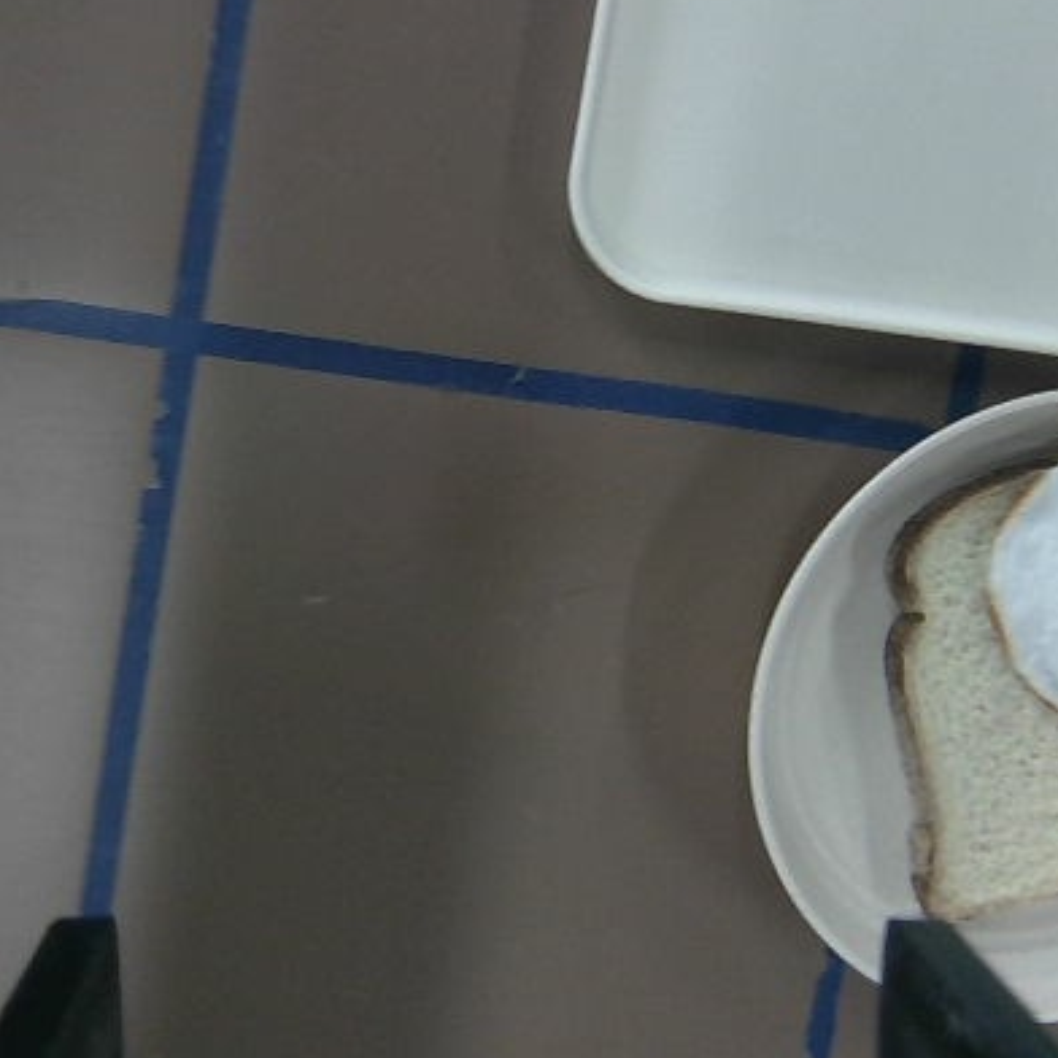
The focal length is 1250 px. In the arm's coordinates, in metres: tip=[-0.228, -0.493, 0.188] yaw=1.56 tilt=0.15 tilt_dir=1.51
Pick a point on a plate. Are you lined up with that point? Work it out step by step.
Plate: at (816, 767)
Where the gripper would land: (330, 606)
Gap right in the image ≈ 0.150 m
Gap up in the image ≈ -0.056 m
Image right, in the arm's axes = (cos(yaw), sin(yaw)) = (cos(1.56), sin(1.56)) = (0.011, 1.000)
Image up, in the arm's axes = (-sin(yaw), cos(yaw)) = (-1.000, 0.011)
Move = gap right × image right + gap up × image up = 0.150 × (0.011, 1.000) + (-0.056) × (-1.000, 0.011) = (0.058, 0.149) m
New position = tip + move = (-0.228, -0.493) + (0.058, 0.149) = (-0.170, -0.344) m
Length of the move = √(0.058² + 0.149²) = 0.160 m
Lined up (within 0.02 m)? 0.160 ≥ 0.02, so no
